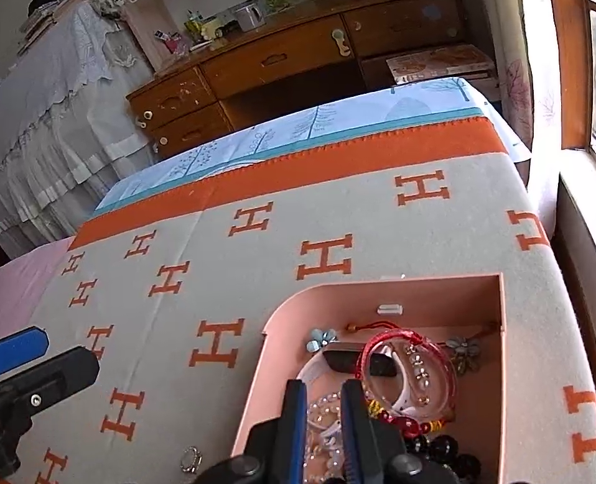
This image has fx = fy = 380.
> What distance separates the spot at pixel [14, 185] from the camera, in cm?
approximately 159.0 centimetres
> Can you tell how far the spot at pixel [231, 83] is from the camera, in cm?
approximately 120.2 centimetres
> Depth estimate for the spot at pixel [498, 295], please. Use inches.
approximately 7.1 inches
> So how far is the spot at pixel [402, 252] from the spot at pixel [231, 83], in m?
approximately 1.115 metres
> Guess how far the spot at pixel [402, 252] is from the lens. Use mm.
approximately 283 millimetres
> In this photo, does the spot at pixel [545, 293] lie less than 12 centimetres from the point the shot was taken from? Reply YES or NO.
NO
